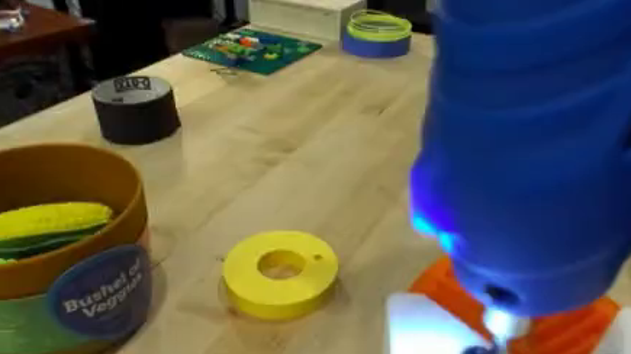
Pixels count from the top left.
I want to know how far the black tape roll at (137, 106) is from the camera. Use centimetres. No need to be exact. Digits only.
56
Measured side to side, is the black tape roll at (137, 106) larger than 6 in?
No
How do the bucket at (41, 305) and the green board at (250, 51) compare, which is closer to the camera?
bucket
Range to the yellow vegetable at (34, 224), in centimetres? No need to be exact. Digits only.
34
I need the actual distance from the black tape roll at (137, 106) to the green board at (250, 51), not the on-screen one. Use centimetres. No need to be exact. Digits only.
31
